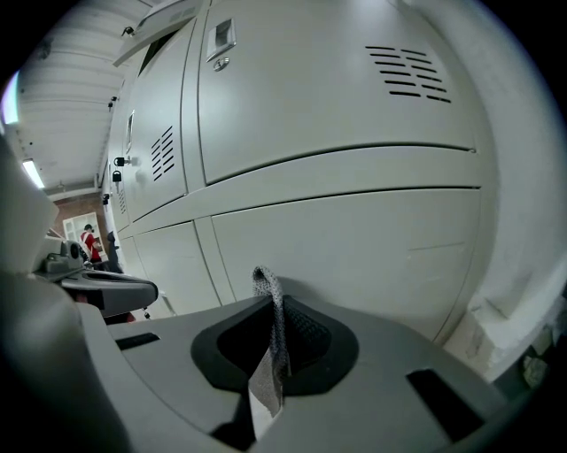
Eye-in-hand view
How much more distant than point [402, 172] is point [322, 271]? 34 mm
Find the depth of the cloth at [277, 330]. 94 mm
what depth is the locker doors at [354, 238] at 92 mm
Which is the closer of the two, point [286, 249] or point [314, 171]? point [314, 171]
